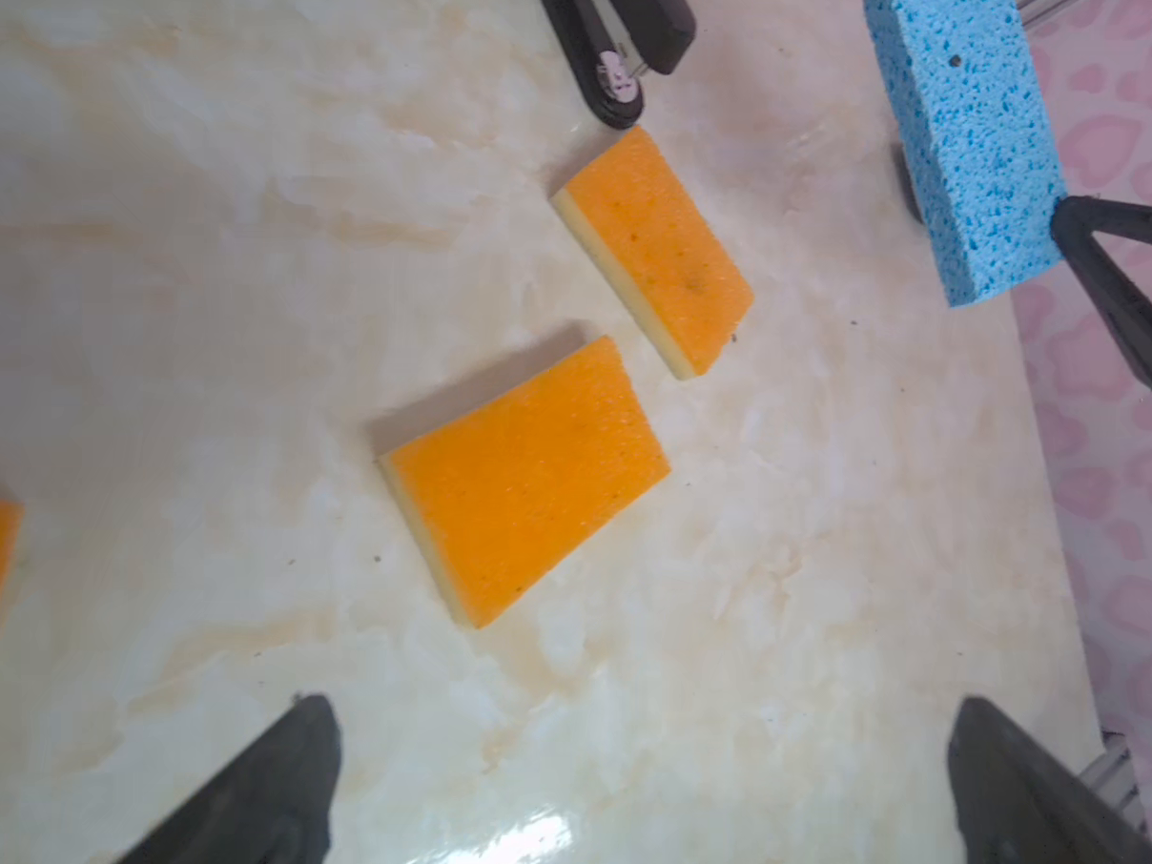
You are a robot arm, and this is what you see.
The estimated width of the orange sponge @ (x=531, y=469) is 0.07 metres.
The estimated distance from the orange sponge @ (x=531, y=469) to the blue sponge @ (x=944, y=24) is 0.23 metres.
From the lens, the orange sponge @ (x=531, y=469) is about 0.27 metres away.
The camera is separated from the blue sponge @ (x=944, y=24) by 0.25 metres.
